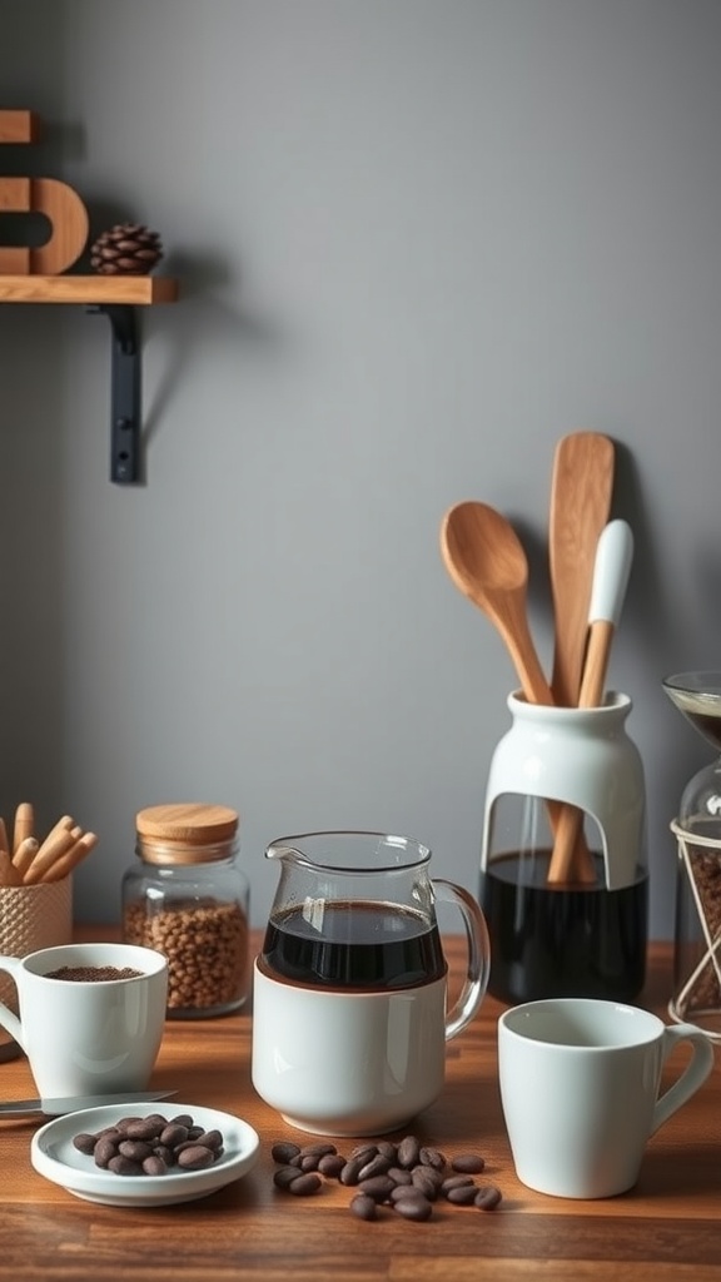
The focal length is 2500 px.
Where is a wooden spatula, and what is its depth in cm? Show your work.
Pixel: (575, 547)
Edge pixels: (562, 706), (585, 432)
Size in pixels = sqrt((585 - 562)^2 + (706 - 432)^2) = 275 px
Real size ≈ 16.6 cm
Depth = focal length * real size / size in pixels = 2500 * 16.6 / 275 = 150.9 cm
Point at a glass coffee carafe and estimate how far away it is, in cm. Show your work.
Pixel: (359, 983)
Edge pixels: (344, 1134), (374, 833)
Size in pixels = sqrt((374 - 344)^2 + (1134 - 833)^2) = 302 px
Real size ≈ 15.2 cm
Depth = focal length * real size / size in pixels = 2500 * 15.2 / 302 = 125.8 cm
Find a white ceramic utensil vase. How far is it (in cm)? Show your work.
Pixel: (523, 846)
Edge pixels: (565, 995), (567, 707)
Size in pixels = sqrt((567 - 565)^2 + (995 - 707)^2) = 288 px
Real size ≈ 16.4 cm
Depth = focal length * real size / size in pixels = 2500 * 16.4 / 288 = 142.4 cm
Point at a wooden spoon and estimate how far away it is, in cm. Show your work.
Pixel: (497, 594)
Edge pixels: (468, 501), (568, 830)
Size in pixels = sqrt((568 - 468)^2 + (830 - 501)^2) = 344 px
Real size ≈ 20.5 cm
Depth = focal length * real size / size in pixels = 2500 * 20.5 / 344 = 149.0 cm
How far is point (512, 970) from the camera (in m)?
1.43
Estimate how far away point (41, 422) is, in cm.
153.5
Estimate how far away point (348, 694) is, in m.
1.55
